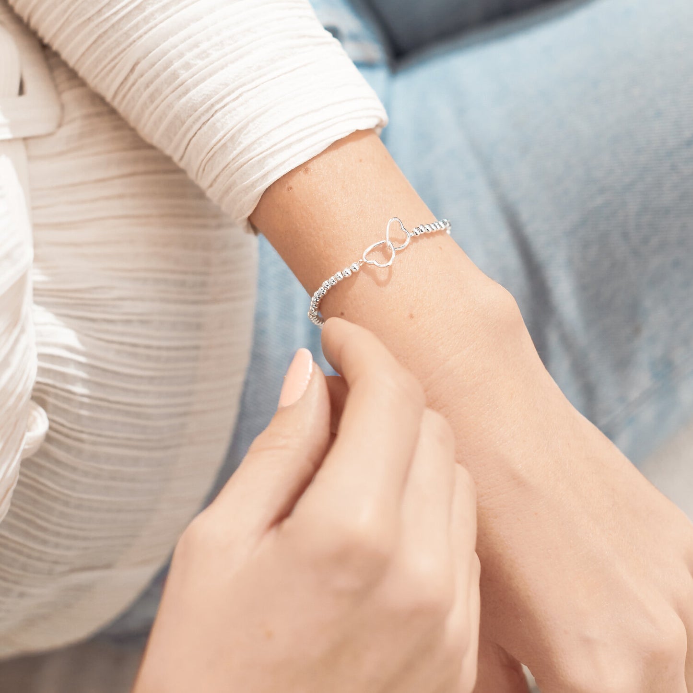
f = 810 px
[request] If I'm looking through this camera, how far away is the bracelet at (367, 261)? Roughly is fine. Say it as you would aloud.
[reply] Twenty-seven centimetres.
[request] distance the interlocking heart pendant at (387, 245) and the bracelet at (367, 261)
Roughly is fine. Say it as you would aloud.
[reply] One centimetre.
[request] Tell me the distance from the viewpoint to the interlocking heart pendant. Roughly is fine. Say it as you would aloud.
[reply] Twenty-seven centimetres.
